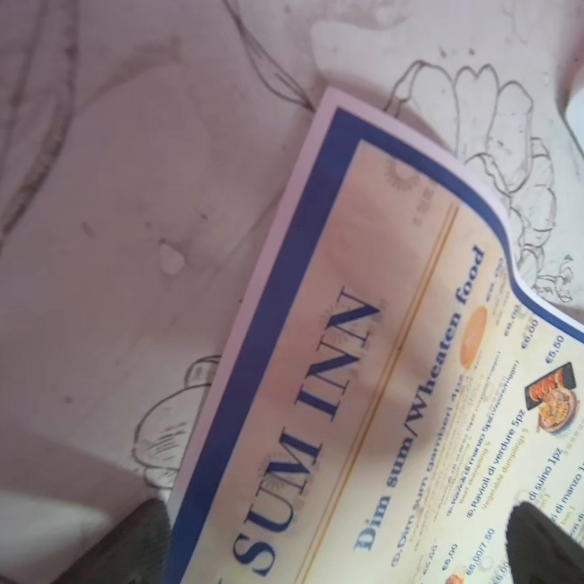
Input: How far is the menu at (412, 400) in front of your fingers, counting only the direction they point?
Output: 0.026 metres
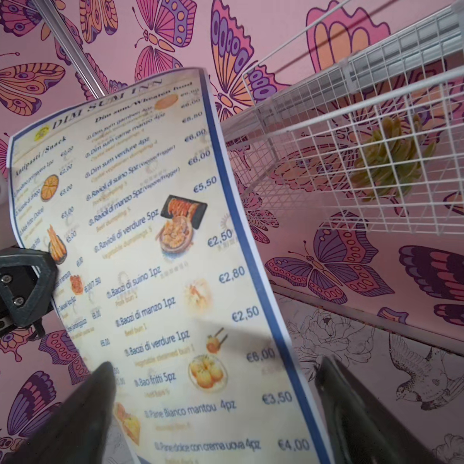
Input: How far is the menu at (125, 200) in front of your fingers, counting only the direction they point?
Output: 0.076 metres
